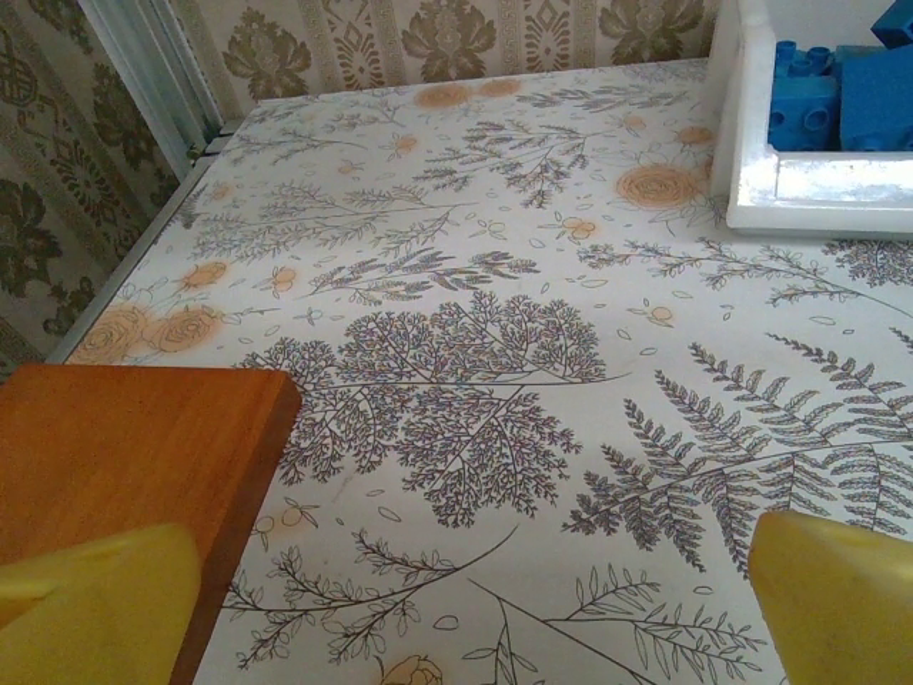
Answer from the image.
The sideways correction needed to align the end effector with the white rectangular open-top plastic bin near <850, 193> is 0.14 m to the right.
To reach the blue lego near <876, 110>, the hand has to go right.
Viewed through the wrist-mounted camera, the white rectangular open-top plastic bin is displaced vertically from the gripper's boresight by 0.03 m up.
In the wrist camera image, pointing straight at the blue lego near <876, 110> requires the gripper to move up.
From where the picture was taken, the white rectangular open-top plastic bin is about 0.20 m away.
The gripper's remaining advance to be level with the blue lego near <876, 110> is 0.16 m.
